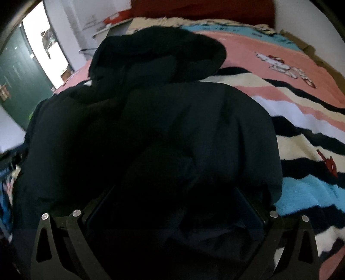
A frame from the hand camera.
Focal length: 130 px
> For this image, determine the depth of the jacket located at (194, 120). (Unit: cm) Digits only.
11.9
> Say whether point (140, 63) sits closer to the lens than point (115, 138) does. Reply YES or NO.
NO
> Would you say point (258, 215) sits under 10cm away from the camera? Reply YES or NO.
YES
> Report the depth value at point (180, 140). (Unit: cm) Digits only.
11.8
